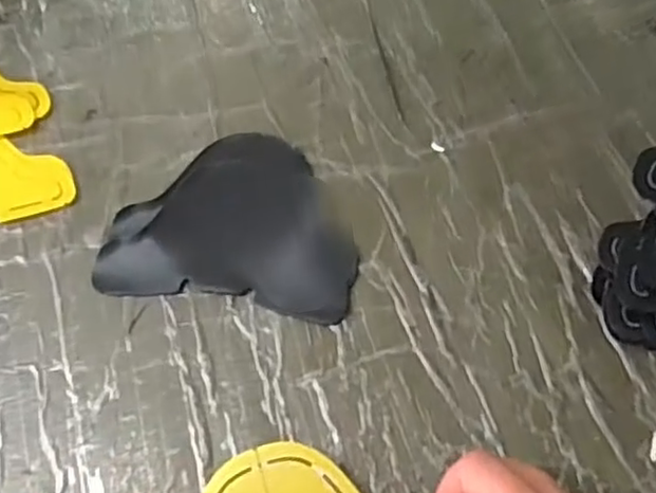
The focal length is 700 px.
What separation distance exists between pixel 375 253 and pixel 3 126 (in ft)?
0.81

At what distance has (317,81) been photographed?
45.3 centimetres

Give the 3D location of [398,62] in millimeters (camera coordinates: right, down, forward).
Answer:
(48, -124, 458)

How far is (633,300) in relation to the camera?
35.7 centimetres

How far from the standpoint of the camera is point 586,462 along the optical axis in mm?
355

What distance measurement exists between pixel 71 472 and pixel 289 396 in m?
0.11

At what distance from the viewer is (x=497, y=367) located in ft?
1.23

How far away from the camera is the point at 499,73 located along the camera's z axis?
0.45m

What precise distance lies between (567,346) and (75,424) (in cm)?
25.8

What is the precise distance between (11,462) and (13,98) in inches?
8.80

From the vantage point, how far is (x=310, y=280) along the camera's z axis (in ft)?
1.29

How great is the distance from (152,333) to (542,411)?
20.8cm

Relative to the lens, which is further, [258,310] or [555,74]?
[555,74]

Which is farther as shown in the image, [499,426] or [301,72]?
[301,72]

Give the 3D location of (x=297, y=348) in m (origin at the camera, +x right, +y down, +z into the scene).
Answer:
(-0.016, 0.053, 0.381)

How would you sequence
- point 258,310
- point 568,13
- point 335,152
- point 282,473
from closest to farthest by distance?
point 282,473 → point 258,310 → point 335,152 → point 568,13

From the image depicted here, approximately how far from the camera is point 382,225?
1.344 ft

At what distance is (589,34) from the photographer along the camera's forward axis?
464mm

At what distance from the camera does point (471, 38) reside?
1.522 feet

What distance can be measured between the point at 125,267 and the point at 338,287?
0.397ft

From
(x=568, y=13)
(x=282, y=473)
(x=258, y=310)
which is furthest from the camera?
(x=568, y=13)

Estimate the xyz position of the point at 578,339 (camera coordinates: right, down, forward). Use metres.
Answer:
(0.134, 0.048, 0.381)

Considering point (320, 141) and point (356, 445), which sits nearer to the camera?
point (356, 445)
